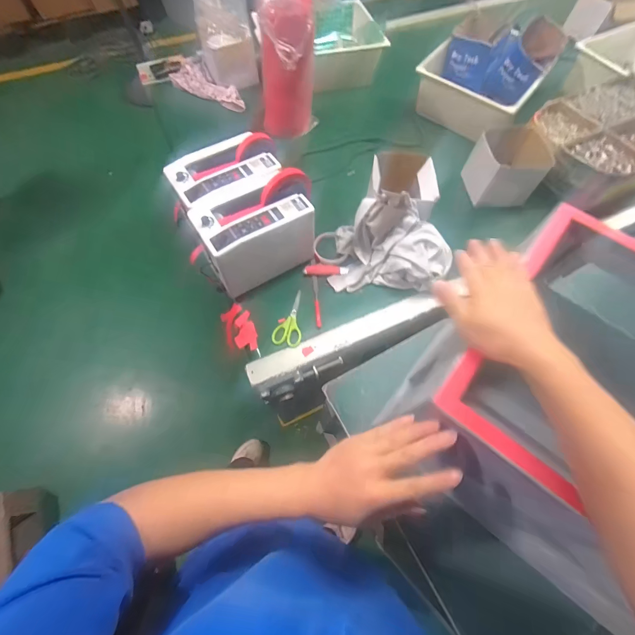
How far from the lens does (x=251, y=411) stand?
1445 millimetres

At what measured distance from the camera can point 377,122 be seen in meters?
0.856

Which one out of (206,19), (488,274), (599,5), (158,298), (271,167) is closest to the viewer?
(488,274)

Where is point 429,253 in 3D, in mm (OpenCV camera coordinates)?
(222, -127, 612)

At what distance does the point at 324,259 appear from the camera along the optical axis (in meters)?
0.702

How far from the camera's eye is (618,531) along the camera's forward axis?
197mm

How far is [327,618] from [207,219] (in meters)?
0.560

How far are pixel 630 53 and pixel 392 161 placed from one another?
1027 mm

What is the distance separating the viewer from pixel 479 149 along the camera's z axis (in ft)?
2.383

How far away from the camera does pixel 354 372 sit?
592mm

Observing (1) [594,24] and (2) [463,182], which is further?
(1) [594,24]

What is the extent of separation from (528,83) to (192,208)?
95.6 centimetres

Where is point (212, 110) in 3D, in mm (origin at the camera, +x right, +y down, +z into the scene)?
(-325, -640, 953)

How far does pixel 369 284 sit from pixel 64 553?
1.932 ft

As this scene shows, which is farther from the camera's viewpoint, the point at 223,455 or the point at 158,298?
the point at 158,298

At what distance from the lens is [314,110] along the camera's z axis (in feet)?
2.891

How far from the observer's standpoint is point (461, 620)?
1.465 ft

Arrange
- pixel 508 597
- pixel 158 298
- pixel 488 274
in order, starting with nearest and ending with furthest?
pixel 488 274 < pixel 508 597 < pixel 158 298

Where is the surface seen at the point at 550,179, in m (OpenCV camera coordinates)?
(0.549, -0.324, 0.728)

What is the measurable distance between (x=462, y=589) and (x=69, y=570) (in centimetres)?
51.6

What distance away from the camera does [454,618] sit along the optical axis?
0.448 metres

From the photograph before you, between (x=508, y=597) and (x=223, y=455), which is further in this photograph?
(x=223, y=455)

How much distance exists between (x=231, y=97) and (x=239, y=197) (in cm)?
55.3
